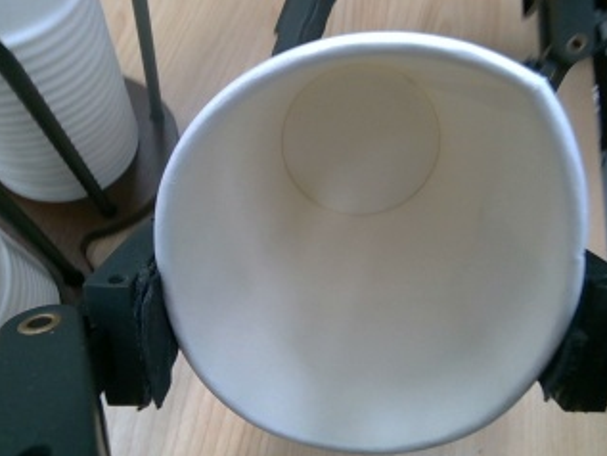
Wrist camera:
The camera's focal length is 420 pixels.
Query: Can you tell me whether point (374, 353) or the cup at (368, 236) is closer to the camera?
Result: Point (374, 353)
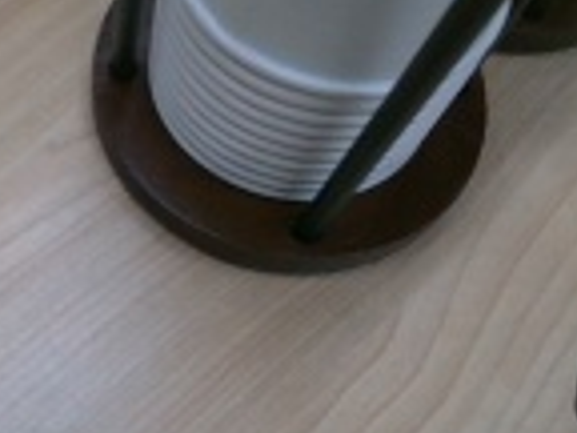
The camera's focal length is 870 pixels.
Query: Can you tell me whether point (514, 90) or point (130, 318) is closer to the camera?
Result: Point (130, 318)
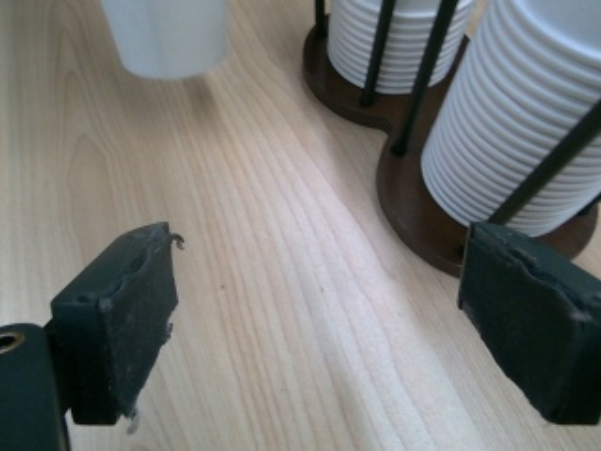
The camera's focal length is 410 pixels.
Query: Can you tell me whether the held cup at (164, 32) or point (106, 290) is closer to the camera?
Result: Point (106, 290)
